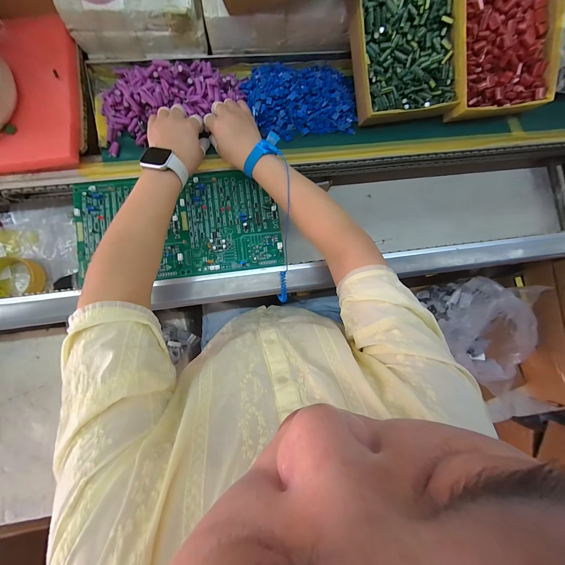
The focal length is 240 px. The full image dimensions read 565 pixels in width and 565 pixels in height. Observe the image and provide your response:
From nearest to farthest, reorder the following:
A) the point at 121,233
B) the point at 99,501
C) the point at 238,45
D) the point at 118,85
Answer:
the point at 99,501
the point at 121,233
the point at 118,85
the point at 238,45

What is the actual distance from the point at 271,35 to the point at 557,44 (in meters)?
0.509

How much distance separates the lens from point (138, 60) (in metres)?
0.445

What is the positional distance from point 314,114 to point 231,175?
7.66 inches

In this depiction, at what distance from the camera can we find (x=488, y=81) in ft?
1.468

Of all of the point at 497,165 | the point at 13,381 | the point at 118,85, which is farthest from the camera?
the point at 13,381

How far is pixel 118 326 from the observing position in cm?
26.4

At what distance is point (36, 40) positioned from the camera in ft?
1.260

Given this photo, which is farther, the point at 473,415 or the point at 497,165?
the point at 497,165

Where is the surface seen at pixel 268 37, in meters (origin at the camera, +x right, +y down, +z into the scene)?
(-0.026, -0.461, 0.449)

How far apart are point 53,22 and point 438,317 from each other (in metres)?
0.942

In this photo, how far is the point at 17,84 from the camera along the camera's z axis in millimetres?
386

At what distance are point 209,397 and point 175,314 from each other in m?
0.420

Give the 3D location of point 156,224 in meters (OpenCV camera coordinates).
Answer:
(-0.175, -0.080, 0.332)

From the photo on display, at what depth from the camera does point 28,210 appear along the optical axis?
49.2 cm

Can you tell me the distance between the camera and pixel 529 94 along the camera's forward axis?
17.42 inches

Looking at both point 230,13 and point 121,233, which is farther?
point 230,13

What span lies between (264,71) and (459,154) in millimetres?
415

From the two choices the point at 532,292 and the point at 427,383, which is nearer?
the point at 427,383

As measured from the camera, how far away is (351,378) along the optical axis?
0.251m

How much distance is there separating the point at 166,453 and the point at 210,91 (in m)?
0.520

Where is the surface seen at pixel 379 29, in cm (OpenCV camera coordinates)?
(16.4, -43.0, 40.4)

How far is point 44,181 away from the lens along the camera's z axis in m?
0.416
